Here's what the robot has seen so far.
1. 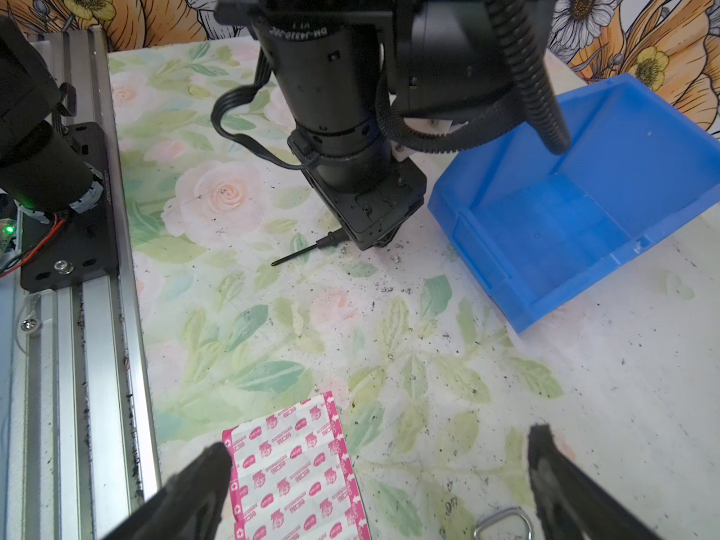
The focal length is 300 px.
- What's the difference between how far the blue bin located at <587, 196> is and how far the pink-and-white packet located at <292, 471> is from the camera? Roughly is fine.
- 150 millimetres
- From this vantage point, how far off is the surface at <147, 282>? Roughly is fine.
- 295 millimetres
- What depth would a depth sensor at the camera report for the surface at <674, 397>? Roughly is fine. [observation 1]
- 261 millimetres
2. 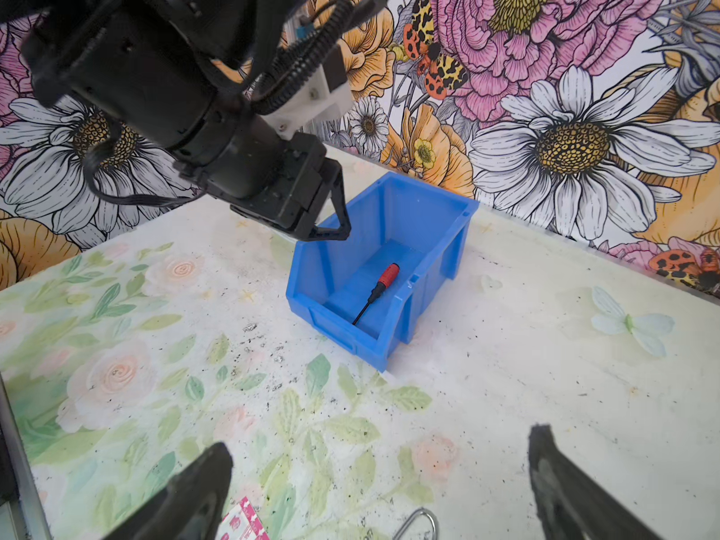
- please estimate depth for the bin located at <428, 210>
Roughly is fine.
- 459 millimetres
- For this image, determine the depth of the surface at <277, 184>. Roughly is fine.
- 225 millimetres
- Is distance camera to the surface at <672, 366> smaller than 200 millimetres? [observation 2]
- No
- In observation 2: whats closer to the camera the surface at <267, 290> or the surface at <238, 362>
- The surface at <238, 362>
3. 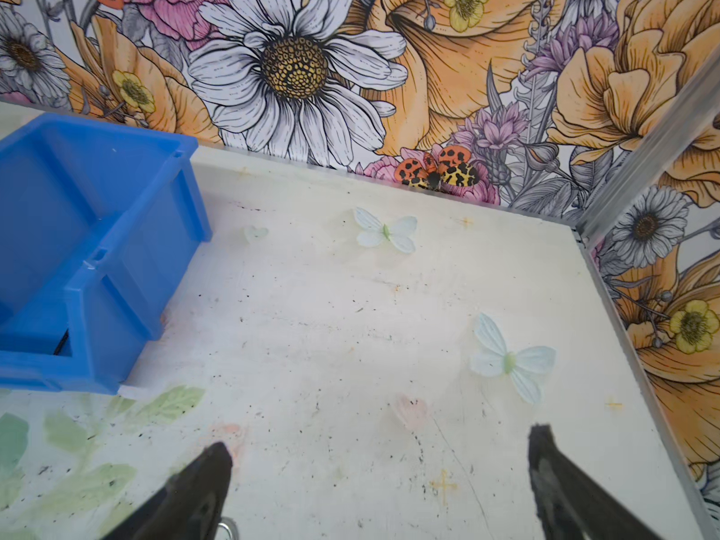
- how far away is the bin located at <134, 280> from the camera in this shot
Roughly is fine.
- 277 millimetres
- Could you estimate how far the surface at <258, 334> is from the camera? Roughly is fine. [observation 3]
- 334 millimetres
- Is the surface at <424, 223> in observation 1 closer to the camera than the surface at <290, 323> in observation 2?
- Yes
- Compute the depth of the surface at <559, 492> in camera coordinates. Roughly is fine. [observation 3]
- 68 millimetres
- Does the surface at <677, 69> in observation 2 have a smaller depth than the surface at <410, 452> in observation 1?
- No
